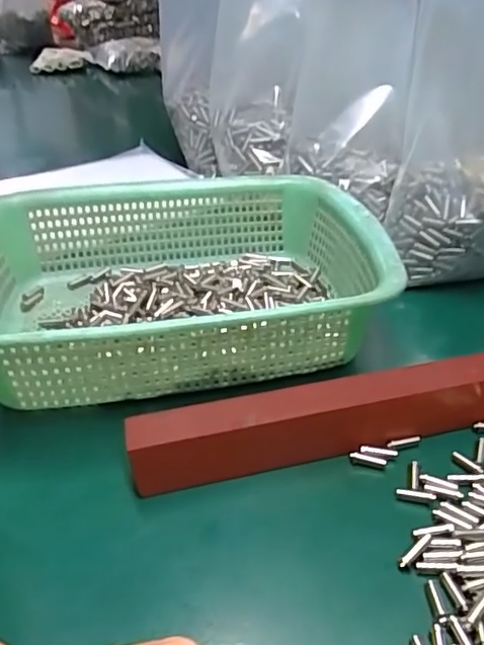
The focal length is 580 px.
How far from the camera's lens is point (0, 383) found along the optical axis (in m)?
0.35

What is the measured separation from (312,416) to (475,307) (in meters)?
0.25

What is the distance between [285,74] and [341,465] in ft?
1.49

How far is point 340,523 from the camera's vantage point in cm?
29.2

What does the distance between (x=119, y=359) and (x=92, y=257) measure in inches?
7.61

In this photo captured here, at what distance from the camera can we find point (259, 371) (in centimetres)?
37.9

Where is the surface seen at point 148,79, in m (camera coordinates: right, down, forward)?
(-0.186, -0.496, 1.294)

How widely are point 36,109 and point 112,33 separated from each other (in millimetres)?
244

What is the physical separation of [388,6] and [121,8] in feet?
3.37

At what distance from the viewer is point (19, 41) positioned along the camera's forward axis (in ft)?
4.96

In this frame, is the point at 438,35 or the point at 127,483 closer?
the point at 127,483

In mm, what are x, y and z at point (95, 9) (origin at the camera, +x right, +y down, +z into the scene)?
(-308, -670, 1387)

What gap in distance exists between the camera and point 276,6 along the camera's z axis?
2.035ft

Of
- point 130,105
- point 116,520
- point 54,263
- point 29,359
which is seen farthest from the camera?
point 130,105

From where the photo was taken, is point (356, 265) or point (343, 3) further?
point (343, 3)

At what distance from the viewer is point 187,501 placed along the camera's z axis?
315 mm

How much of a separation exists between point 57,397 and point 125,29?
126.3cm

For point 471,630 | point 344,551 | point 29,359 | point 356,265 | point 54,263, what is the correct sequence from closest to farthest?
point 471,630 → point 344,551 → point 29,359 → point 356,265 → point 54,263

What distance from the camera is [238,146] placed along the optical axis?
25.30 inches

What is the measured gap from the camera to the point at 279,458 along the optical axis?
0.33 meters

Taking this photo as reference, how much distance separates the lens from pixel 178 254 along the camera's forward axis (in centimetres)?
53.0

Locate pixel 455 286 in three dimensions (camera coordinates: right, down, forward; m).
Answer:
(0.188, -0.032, 0.497)

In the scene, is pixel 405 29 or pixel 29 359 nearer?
pixel 29 359
